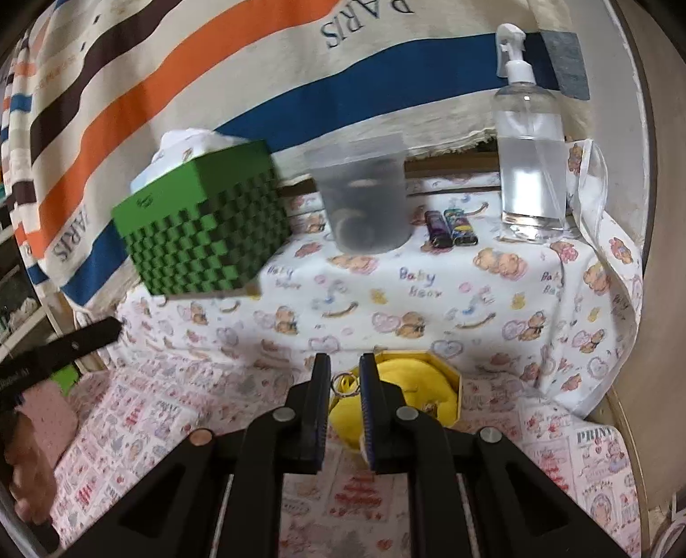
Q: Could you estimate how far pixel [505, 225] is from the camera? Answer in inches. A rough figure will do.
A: approximately 9 inches
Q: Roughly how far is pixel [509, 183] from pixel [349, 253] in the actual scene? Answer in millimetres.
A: approximately 176 millimetres
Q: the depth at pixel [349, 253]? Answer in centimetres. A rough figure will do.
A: approximately 26 centimetres
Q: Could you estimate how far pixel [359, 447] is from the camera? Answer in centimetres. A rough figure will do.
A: approximately 19 centimetres
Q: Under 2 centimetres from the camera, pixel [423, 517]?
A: nope
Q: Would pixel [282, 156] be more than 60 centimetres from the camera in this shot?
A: nope
